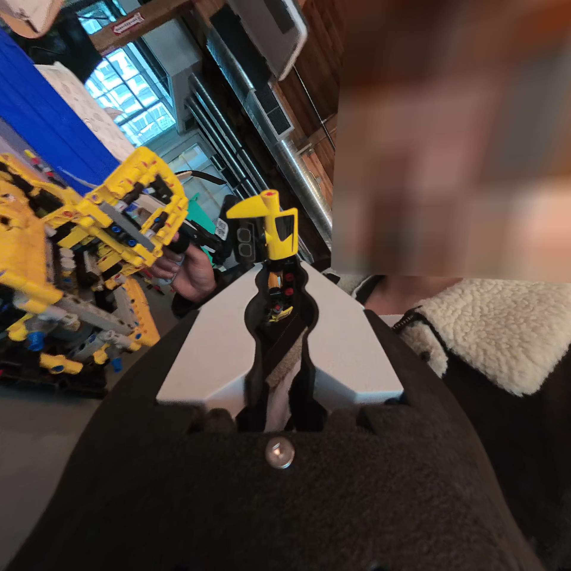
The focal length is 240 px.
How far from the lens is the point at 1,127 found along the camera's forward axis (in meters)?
0.39

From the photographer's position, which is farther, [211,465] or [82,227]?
[82,227]

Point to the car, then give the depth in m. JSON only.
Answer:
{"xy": [77, 247], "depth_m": 0.200}

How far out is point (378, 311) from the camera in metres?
0.34

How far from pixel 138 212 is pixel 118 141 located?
0.55 metres

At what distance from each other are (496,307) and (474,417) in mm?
92

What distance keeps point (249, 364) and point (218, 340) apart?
15 millimetres

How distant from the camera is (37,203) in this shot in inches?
8.01

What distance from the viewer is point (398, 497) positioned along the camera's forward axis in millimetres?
44

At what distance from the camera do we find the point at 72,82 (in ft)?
1.71

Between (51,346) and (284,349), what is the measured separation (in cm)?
28.8

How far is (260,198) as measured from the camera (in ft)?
0.33

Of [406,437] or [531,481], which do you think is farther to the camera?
[531,481]

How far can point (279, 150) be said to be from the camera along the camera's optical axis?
368.1cm

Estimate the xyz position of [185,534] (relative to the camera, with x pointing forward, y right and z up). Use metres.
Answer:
(0.040, -0.017, -0.041)

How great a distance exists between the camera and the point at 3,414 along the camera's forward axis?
11.3 centimetres

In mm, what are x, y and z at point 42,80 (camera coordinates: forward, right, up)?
(415, -421, 355)

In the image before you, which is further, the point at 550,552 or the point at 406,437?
the point at 550,552
